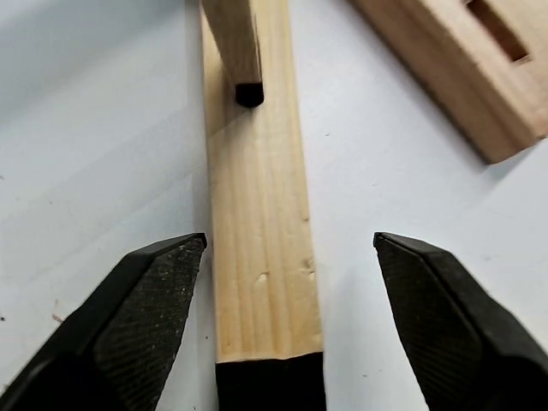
From the lens, the leg at (261, 205) is about 3.7 inches away.
Pixel (491, 131) appears at a camera distance of 4.9 inches.
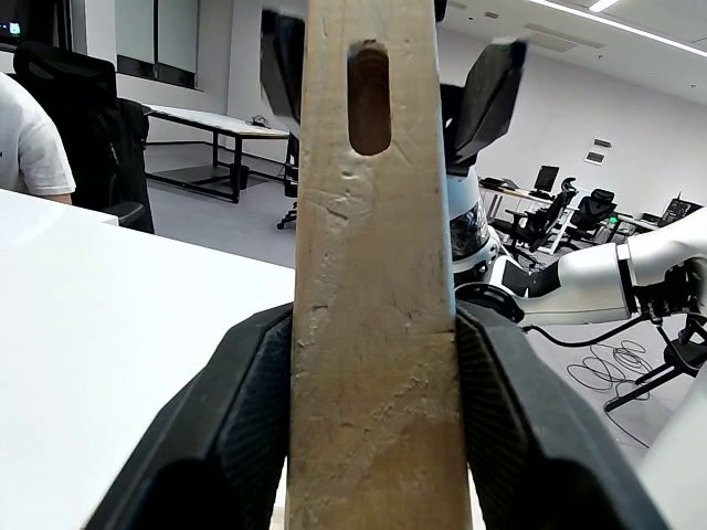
From the lens, the slotted leg at (371, 276) is about 3.1 inches away.
Pixel (423, 233) appears at a camera distance of 3.2 inches.
